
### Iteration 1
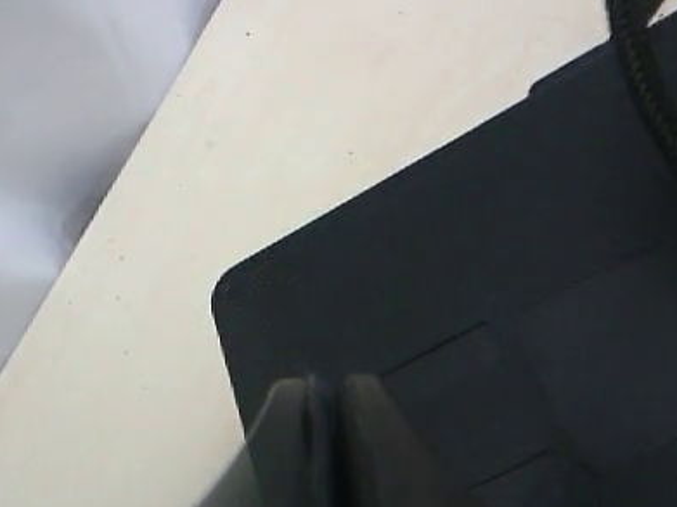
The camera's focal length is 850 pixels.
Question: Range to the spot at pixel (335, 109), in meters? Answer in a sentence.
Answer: Its depth is about 0.375 m.

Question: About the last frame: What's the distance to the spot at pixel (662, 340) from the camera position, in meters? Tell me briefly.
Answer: 0.205 m or so.

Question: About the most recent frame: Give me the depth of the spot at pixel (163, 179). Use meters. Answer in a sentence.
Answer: The spot at pixel (163, 179) sits about 0.412 m away.


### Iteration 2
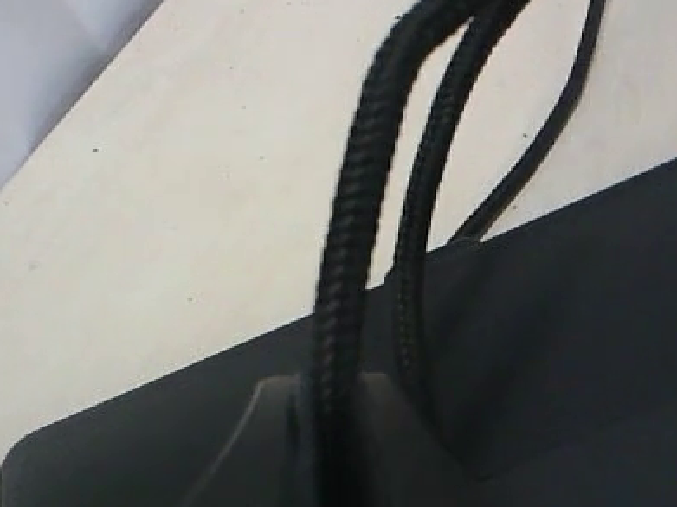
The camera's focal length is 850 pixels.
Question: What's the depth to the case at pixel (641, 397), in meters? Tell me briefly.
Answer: Depth: 0.201 m.

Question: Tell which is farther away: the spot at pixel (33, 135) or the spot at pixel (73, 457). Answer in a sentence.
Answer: The more distant is the spot at pixel (33, 135).

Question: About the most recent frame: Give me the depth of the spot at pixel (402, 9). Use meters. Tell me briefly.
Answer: About 0.391 m.

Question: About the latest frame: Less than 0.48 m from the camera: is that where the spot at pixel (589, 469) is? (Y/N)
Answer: Y

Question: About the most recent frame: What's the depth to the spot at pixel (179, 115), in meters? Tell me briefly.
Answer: About 0.391 m.

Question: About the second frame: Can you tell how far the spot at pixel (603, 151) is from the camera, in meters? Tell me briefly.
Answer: 0.318 m or so.

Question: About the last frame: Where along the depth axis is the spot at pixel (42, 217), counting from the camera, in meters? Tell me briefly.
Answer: 0.378 m, roughly.

